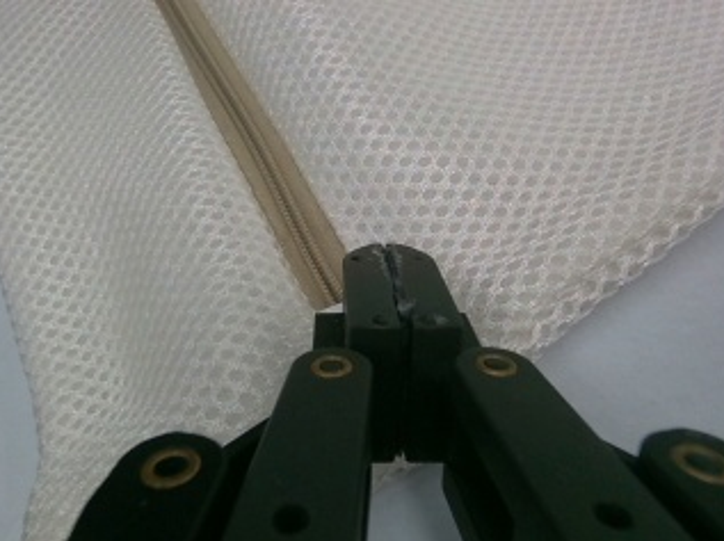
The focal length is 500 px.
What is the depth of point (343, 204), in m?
0.11
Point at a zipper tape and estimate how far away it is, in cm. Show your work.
Pixel: (250, 138)
Endpoints: (235, 158), (276, 135)
Size in the image = √((276 − 235)² + (158 − 135)²) = 47 px
Actual size ≈ 1.3 cm
Depth = focal length × actual size ÷ size in the image = 500 × 1.3 ÷ 47 = 13.8 cm
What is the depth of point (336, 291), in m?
0.10
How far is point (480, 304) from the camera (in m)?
0.09
